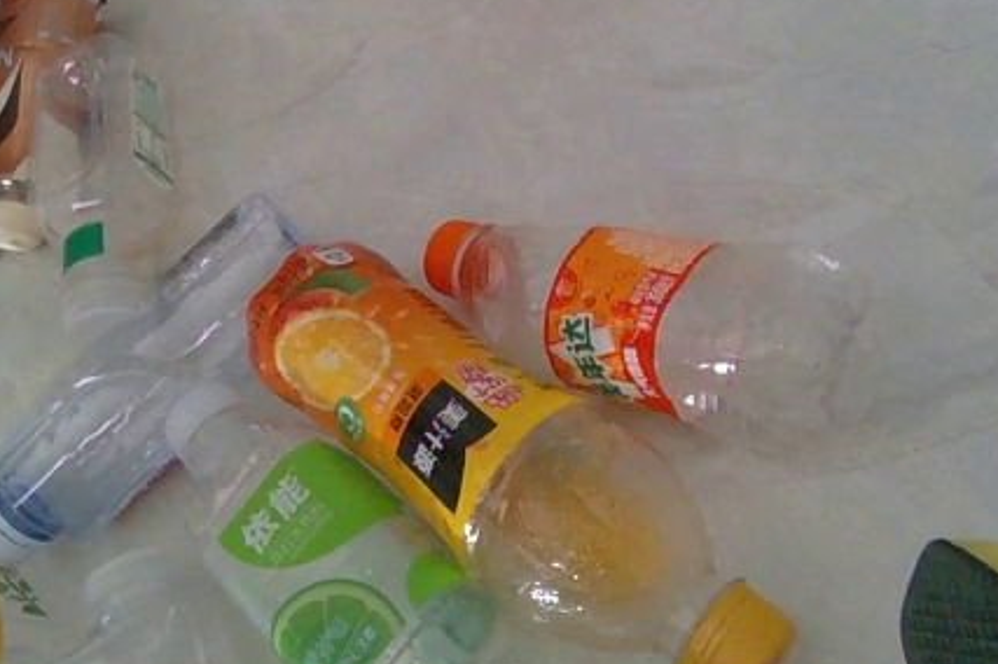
The estimated depth of the red cap from the camera is 34.3 cm.
The gap from the gripper tips to the orange-juice-labelled bottle located at (543, 492) is around 16.9 cm.
